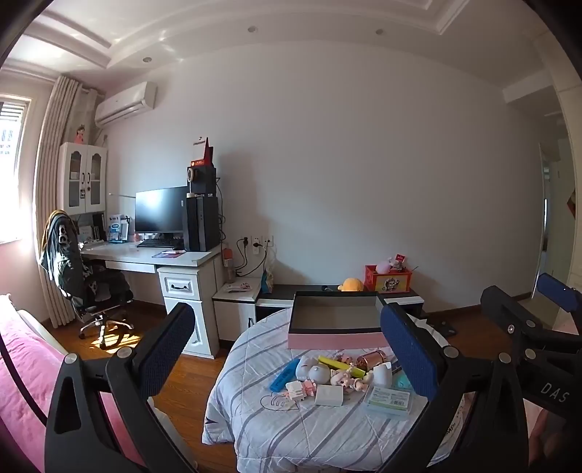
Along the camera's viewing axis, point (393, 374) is 35.3 centimetres out.
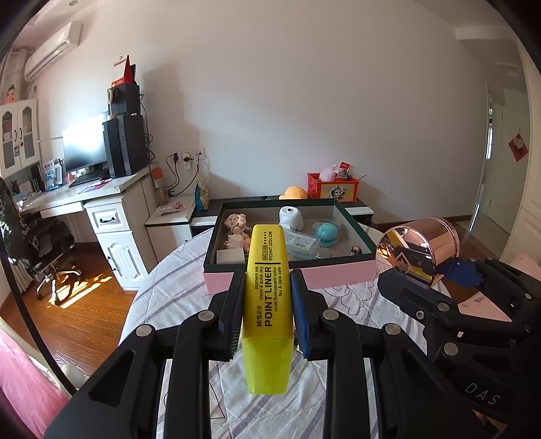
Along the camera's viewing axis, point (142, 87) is 106.3 centimetres out.
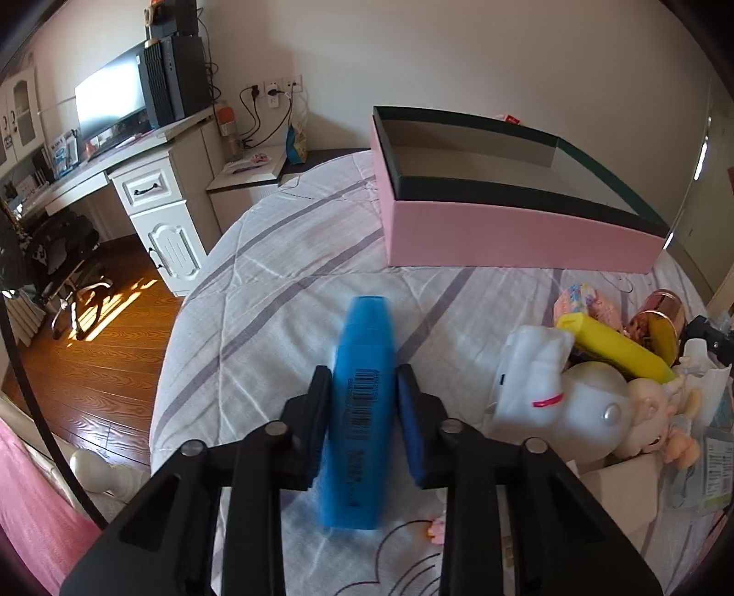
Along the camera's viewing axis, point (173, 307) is 109.3 centimetres out.
